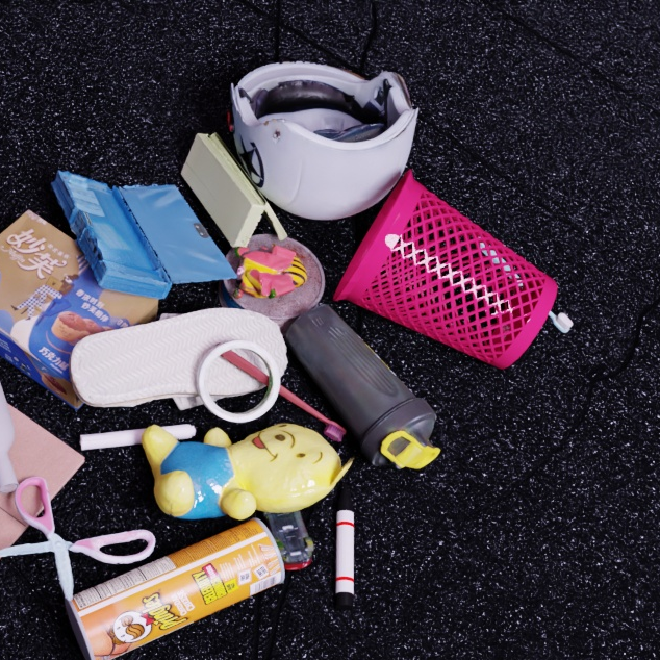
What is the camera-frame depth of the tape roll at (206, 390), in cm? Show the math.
Edge pixels: (195, 380), (280, 380)
Real size across the line of sight: about 9.7 cm
Apparent size = 280 - 195 = 85 px
Focal length: about 960 px
Depth = focal length * real size / apparent size = 960 * 9.7 / 85 = 109.6 cm
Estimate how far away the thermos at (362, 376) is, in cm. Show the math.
Edge pixels: (311, 309), (422, 468)
Real size across the line of sight: about 22.9 cm
Apparent size = sqrt((422 - 311)^2 + (468 - 309)^2) = 194 px
Depth = focal length * real size / apparent size = 960 * 22.9 / 194 = 113.3 cm
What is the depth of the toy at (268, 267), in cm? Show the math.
Edge pixels: (237, 273), (306, 273)
Real size across the line of sight: about 8.4 cm
Apparent size = 306 - 237 = 69 px
Depth = focal length * real size / apparent size = 960 * 8.4 / 69 = 116.9 cm
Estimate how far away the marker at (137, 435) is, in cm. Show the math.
Edge pixels: (79, 443), (195, 431)
Real size across the line of sight: about 13.4 cm
Apparent size = sqrt((195 - 79)^2 + (443 - 431)^2) = 117 px
Depth = focal length * real size / apparent size = 960 * 13.4 / 117 = 109.9 cm
